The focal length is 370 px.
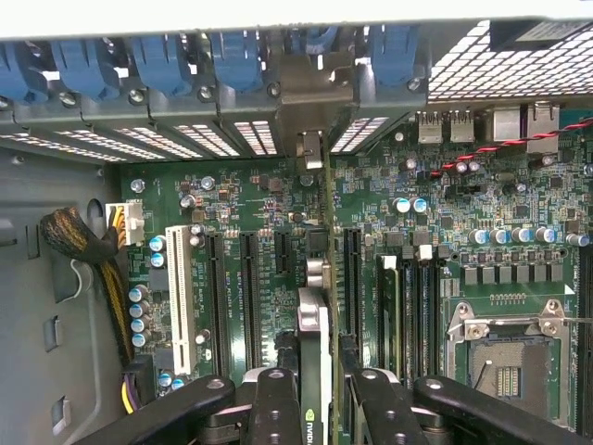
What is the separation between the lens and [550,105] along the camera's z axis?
186 millimetres

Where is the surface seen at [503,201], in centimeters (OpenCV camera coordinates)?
(12.5, -1.5, 21.8)

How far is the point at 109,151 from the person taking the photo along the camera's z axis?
0.552 feet

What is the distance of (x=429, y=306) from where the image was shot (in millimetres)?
220

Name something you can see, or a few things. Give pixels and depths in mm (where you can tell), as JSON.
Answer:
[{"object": "CPU socket", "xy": [505, 357], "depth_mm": 222}, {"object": "gpu", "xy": [315, 306]}, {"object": "green motherboard", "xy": [250, 199], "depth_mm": 217}]

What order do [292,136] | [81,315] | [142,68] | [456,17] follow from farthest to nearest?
[81,315], [292,136], [142,68], [456,17]

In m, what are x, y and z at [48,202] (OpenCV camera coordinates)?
(-0.111, -0.011, 0.162)

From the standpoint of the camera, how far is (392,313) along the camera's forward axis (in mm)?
213

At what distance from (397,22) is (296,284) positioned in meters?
0.171

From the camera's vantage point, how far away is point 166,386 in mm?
218

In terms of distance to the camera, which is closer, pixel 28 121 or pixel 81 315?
pixel 28 121

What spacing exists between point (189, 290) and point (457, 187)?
169 millimetres

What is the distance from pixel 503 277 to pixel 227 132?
7.19 inches

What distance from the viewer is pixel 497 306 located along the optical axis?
221mm

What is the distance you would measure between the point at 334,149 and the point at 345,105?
8.8cm

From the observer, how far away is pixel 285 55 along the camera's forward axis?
104mm

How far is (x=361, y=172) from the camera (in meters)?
0.217

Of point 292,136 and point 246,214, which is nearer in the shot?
point 292,136
